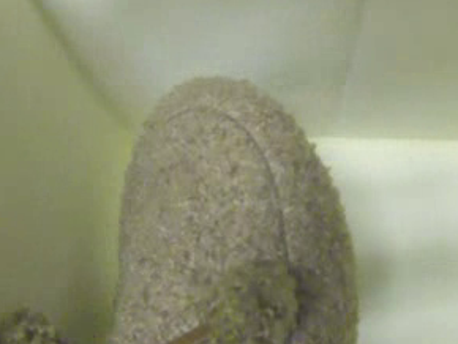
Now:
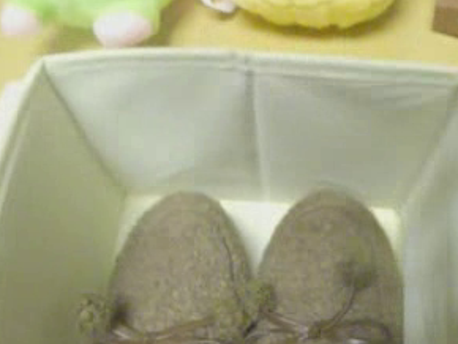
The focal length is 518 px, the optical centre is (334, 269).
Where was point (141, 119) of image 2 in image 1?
[167, 18]
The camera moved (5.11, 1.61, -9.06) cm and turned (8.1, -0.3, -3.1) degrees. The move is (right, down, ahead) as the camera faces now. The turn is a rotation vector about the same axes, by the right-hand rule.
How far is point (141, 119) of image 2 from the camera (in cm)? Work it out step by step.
In image 1: (167, 18)
Lens distortion: too large to triangulate
Depth by eye ≈ 23.8 cm
